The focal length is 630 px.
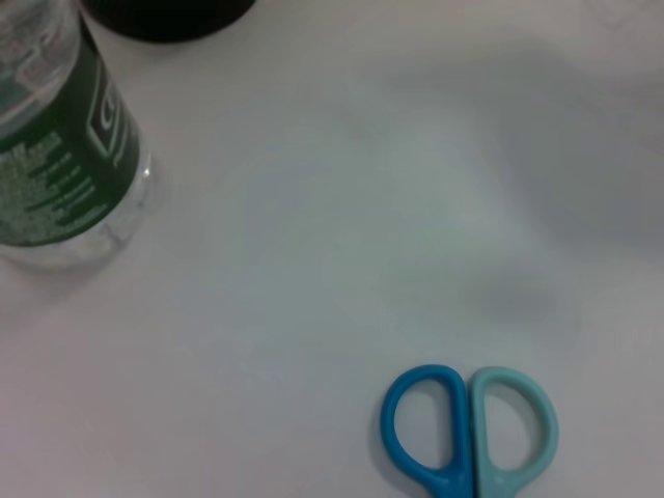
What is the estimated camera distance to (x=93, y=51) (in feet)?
0.53

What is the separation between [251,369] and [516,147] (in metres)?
0.12

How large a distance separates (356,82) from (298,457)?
0.14 m

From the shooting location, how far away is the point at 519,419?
7.85 inches

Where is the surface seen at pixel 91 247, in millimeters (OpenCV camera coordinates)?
(-74, -1, 202)

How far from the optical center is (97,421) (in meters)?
0.20

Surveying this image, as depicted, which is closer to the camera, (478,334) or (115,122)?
(115,122)

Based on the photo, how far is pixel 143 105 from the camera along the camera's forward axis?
238 mm

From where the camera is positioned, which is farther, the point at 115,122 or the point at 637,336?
the point at 637,336

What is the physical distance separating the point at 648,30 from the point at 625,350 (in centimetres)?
13.1

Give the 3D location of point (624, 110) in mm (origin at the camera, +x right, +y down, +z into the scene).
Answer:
(112, -53, 239)

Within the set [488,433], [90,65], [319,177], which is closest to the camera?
[90,65]

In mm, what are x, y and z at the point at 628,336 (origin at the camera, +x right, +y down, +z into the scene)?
(99, 28, 209)

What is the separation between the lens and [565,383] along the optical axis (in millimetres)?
204

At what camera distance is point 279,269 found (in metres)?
0.22

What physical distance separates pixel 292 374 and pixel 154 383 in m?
0.04

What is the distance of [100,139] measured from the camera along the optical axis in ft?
0.56

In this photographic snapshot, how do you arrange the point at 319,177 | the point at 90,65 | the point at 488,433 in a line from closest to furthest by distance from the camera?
the point at 90,65 < the point at 488,433 < the point at 319,177

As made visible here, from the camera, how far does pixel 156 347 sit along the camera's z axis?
0.21m

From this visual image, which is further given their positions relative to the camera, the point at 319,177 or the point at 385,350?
the point at 319,177

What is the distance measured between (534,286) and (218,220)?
11.1cm

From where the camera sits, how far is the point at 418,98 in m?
0.24

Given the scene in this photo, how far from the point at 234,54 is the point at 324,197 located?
0.07 meters
